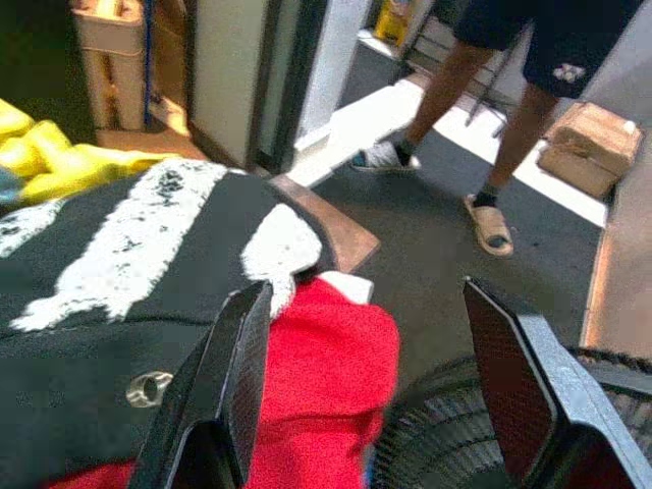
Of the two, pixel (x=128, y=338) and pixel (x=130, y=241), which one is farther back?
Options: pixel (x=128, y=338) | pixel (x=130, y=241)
pixel (x=130, y=241)
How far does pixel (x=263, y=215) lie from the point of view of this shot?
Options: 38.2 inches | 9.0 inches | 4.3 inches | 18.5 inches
9.0 inches
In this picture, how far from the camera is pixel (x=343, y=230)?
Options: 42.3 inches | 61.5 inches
42.3 inches
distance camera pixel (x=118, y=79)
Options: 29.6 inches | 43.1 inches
43.1 inches
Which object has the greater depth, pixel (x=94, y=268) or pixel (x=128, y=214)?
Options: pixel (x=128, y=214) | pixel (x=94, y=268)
pixel (x=128, y=214)
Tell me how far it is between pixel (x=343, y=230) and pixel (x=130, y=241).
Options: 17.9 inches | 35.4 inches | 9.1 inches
35.4 inches
